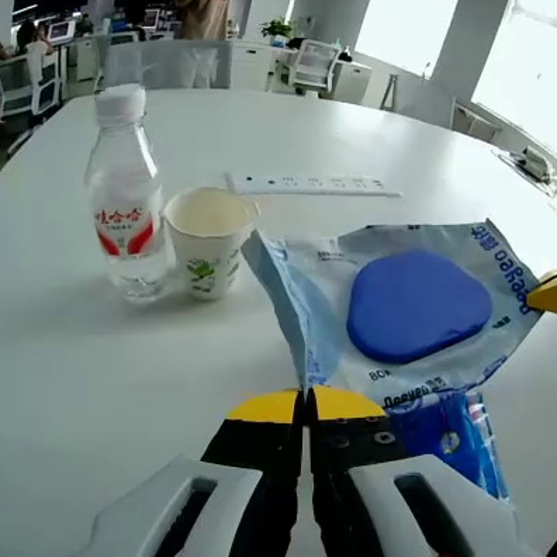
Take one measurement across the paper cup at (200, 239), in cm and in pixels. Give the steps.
Actual span: about 8.5 cm
Endpoints: (185, 283), (219, 189)
Span in pixels = sqrt((219 - 185)^2 + (283 - 189)^2) = 100 px
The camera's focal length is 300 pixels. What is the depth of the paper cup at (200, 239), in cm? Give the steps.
Depth = focal length * actual span / span in pixels = 300 * 8.5 / 100 = 25.5 cm
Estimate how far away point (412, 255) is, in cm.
19.6
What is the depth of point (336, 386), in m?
0.12
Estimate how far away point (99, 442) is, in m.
0.14
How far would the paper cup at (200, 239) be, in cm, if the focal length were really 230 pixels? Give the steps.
Depth = focal length * actual span / span in pixels = 230 * 8.5 / 100 = 19.6 cm
